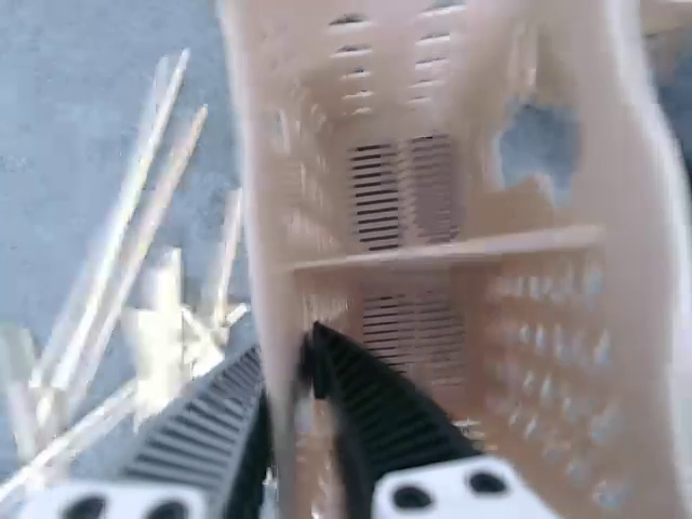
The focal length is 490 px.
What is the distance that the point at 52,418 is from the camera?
310mm

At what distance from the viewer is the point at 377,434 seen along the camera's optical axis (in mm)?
87

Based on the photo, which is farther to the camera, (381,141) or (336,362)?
(381,141)

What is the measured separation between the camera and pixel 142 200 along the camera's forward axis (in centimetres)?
28.7

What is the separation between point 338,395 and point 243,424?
20 mm

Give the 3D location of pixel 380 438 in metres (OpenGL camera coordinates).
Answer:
(0.006, -0.031, -0.086)

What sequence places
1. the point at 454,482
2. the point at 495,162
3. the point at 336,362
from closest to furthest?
the point at 454,482 < the point at 336,362 < the point at 495,162

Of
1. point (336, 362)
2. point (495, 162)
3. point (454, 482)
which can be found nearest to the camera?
point (454, 482)

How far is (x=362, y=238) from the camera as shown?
0.805 feet

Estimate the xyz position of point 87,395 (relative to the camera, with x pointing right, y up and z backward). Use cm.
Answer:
(-15.9, -8.3, -30.3)

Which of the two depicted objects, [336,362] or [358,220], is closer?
[336,362]

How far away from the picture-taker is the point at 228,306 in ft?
0.917

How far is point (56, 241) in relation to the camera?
0.982ft

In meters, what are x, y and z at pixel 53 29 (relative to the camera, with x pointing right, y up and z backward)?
(-0.174, 0.138, -0.292)

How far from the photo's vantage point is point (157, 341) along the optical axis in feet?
0.952

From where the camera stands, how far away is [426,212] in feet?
0.789

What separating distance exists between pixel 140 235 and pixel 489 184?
7.81 inches

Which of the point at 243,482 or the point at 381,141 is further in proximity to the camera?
the point at 381,141

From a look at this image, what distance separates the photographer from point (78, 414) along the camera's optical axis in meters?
0.305

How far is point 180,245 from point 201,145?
0.194ft

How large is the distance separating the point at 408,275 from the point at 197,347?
0.134 meters

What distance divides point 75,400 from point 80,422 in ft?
0.045
